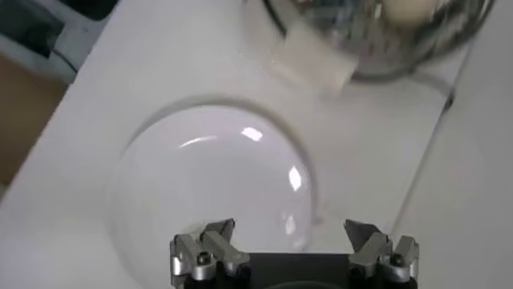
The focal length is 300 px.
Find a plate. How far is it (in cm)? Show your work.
Position in the image: (211, 167)
Edge pixels: (109, 232), (300, 156)
Size in pixels = √((300 - 109)² + (232 - 156)²) = 206 px
Real size ≈ 32.2 cm
Depth = focal length × real size / size in pixels = 300 × 32.2 / 206 = 46.9 cm
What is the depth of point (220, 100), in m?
0.482
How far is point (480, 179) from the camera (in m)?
0.619
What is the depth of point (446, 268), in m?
0.599
